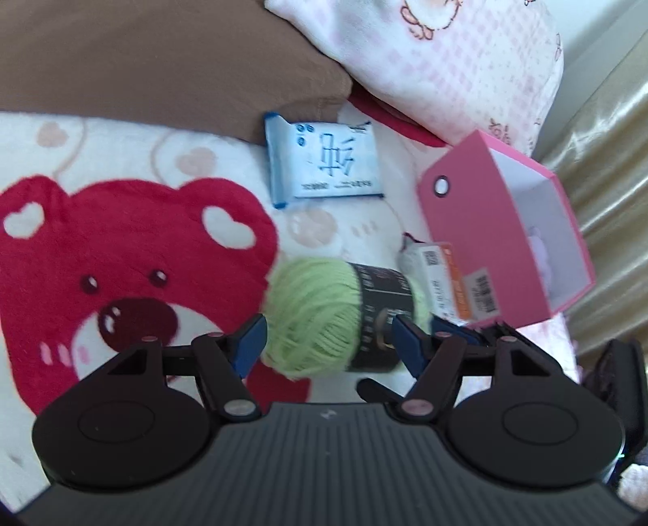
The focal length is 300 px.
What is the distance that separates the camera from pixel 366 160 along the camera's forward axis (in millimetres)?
292

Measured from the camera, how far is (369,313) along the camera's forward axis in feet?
0.480

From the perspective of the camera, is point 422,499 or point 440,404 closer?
point 422,499

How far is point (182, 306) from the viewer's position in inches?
7.14

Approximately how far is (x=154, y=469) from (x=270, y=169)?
0.247m

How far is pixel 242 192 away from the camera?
235 mm

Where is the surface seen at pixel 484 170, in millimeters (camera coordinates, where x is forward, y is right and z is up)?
(266, 157, 80)

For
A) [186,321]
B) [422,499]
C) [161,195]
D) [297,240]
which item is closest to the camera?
[422,499]

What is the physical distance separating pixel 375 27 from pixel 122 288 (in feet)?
0.941

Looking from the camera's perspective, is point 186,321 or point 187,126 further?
point 187,126

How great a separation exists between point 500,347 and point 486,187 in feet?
0.751

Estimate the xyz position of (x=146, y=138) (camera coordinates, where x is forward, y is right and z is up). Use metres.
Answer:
(0.204, -0.148, 0.091)

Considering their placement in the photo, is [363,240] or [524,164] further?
[524,164]

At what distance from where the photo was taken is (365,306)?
0.481 feet

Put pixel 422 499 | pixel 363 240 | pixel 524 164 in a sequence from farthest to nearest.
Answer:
pixel 524 164 → pixel 363 240 → pixel 422 499

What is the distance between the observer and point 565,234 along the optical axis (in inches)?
15.65

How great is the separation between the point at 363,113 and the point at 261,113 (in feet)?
0.535

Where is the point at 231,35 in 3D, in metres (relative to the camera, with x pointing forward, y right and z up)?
(0.184, -0.074, 0.168)

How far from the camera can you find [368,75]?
256 millimetres

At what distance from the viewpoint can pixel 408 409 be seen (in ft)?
0.196

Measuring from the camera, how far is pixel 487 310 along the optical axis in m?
0.266

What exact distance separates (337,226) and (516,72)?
1.434ft

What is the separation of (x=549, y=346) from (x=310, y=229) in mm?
449
